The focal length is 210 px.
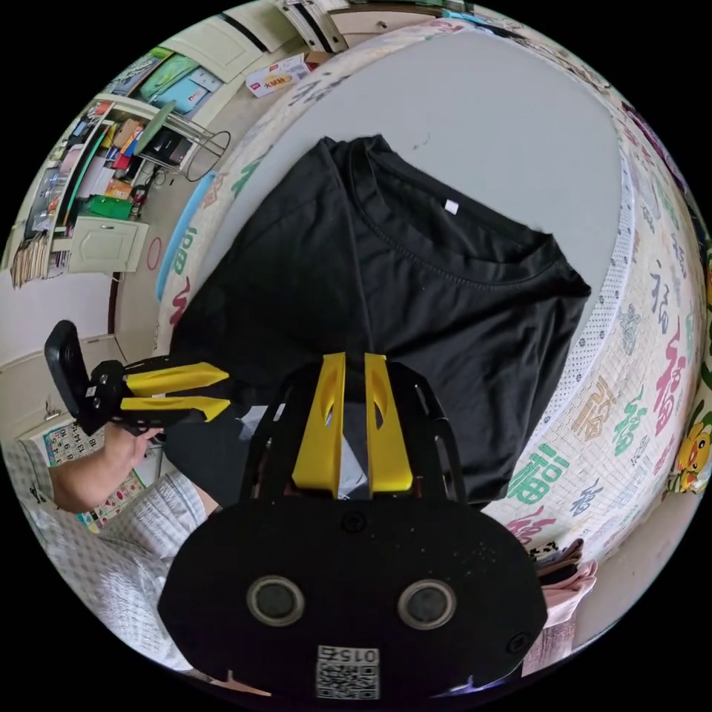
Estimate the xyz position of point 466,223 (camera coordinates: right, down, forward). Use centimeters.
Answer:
(13.0, -16.9, 20.0)

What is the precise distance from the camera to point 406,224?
8.56 inches

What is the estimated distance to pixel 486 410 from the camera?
0.240 m

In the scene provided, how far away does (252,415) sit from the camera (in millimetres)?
328

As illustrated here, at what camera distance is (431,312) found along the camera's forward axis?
0.236 metres

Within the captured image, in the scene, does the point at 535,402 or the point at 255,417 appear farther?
the point at 255,417

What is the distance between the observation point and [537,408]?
222 millimetres

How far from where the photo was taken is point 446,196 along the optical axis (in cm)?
19.4

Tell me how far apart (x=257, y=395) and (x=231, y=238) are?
27.6 centimetres

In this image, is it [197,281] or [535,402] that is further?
[197,281]

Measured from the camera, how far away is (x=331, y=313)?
26.2 centimetres

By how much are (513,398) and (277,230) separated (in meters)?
0.396

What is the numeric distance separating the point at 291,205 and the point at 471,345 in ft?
1.008

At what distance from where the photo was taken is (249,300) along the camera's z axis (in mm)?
283

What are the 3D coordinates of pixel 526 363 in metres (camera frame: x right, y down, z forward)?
(0.207, 0.000, 0.211)

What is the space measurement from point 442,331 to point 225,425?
410 millimetres

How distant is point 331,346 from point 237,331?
0.160 meters

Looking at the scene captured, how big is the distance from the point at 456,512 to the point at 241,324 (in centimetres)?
34.0

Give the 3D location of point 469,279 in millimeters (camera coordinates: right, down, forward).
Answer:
(130, -98, 214)

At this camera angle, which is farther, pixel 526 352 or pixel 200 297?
pixel 200 297

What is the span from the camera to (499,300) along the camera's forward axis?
0.692 ft
